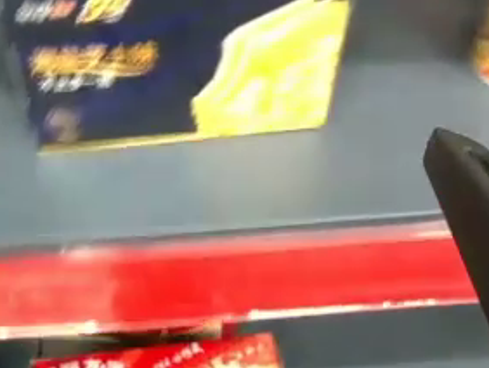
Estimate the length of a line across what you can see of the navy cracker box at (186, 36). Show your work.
True size ≈ 16.9 cm
Edges: (9, 47), (345, 27)
Apparent size = √((345 - 9)² + (47 - 27)²) = 337 px
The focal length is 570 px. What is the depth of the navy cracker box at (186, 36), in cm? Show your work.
Depth = focal length · true size / apparent size = 570 · 16.9 / 337 = 28.6 cm
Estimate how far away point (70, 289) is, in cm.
27.7
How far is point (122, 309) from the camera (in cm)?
28.4
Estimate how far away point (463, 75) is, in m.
0.358
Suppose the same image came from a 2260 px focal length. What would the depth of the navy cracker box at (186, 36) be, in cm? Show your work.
Depth = focal length · true size / apparent size = 2260 · 16.9 / 337 = 113.3 cm
